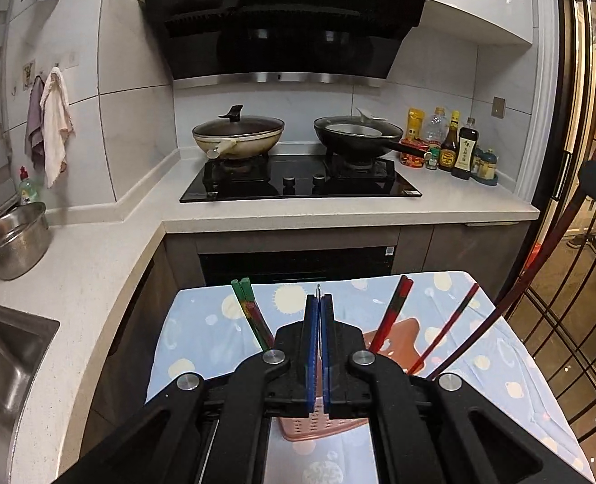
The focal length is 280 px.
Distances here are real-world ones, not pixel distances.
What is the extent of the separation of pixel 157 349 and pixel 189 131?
3.290 feet

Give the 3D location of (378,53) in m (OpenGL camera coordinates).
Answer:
(0.300, 0.732, -0.865)

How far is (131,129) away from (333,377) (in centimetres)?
91.1

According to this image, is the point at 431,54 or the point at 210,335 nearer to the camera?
the point at 210,335

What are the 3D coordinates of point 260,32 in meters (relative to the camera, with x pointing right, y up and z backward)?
(-0.150, 0.747, -0.788)

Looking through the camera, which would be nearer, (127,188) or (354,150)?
(127,188)

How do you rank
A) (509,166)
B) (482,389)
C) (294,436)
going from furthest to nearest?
(509,166), (482,389), (294,436)

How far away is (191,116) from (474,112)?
138.7 centimetres

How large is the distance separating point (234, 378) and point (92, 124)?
30.47 inches

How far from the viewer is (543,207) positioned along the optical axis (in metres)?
0.81

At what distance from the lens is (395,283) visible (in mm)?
558

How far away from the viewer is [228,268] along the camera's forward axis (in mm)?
811

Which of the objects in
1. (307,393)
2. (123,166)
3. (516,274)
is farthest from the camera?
(516,274)

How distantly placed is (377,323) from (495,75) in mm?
1266

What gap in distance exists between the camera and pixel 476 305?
0.51 m

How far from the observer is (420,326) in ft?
1.57

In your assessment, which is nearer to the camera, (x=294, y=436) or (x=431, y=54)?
(x=294, y=436)

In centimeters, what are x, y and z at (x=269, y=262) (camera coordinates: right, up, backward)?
(-8.3, -5.9, -80.9)

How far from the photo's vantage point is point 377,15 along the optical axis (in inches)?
24.97

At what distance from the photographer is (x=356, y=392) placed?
0.07 m

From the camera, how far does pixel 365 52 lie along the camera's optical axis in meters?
0.87

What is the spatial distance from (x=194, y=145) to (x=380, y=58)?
891 millimetres

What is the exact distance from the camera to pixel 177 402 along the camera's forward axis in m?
0.06
